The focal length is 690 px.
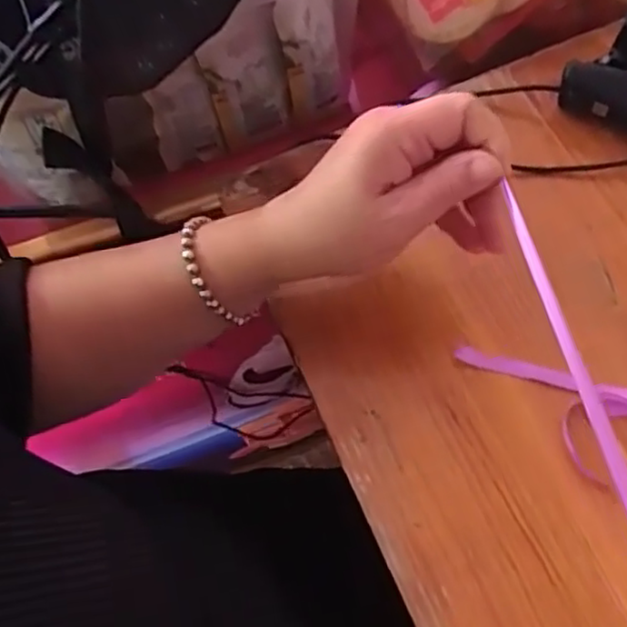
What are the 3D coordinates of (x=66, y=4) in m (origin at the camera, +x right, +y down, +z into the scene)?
(-0.134, -0.168, 0.396)

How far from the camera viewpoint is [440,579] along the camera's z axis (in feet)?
1.14

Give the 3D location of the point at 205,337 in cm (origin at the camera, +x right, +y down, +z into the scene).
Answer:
(-5.8, 1.3, 38.6)

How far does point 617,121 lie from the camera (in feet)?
1.47

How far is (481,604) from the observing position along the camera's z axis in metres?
0.34

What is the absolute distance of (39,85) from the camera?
0.39m

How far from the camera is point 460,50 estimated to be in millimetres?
508

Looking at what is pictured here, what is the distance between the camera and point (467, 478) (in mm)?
369

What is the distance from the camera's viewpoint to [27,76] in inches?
15.32

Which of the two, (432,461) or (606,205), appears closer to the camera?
(432,461)

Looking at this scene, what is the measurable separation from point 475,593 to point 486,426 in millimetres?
89

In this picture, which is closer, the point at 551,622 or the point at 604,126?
the point at 551,622

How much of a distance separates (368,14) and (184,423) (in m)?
0.51

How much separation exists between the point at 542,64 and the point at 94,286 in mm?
343

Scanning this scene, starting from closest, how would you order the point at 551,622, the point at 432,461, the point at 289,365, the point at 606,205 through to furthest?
1. the point at 551,622
2. the point at 432,461
3. the point at 606,205
4. the point at 289,365

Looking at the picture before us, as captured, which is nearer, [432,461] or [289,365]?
[432,461]

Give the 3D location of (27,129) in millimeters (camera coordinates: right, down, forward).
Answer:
(-175, -113, 447)

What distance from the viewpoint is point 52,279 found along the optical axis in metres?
0.39

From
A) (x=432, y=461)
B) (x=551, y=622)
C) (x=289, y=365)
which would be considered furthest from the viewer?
(x=289, y=365)

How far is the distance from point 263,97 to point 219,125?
37 millimetres

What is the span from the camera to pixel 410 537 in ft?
1.19

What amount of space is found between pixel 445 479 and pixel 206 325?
154mm

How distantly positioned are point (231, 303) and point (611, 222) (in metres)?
0.25
